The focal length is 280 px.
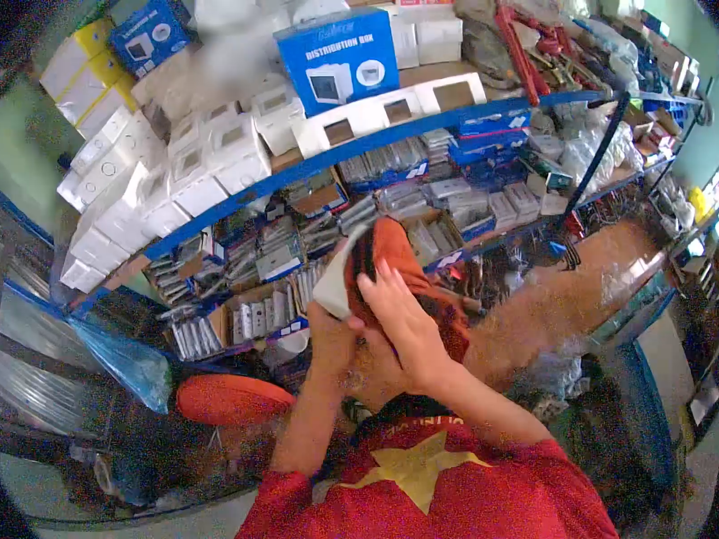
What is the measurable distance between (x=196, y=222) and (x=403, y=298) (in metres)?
0.33

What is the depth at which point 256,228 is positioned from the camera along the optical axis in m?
0.91

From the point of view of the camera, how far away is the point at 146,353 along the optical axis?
0.60 m

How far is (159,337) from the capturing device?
2.249 feet

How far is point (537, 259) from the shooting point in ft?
4.06

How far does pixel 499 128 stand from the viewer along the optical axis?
0.78m

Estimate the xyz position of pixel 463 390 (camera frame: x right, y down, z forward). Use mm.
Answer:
(115, 136, 274)

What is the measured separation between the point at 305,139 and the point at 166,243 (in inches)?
11.64

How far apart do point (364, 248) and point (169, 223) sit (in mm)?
320

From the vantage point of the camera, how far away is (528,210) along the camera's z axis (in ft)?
2.53

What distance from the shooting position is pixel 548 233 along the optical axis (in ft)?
4.08

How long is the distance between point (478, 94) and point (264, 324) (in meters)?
0.83

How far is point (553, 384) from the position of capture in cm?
81.4

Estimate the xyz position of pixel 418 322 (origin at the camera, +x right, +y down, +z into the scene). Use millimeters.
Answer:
(58, 52, 265)

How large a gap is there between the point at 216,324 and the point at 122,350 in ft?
1.09

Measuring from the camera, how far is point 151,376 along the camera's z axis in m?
0.58

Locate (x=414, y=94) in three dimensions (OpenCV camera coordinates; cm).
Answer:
(7.9, -25.9, 34.5)
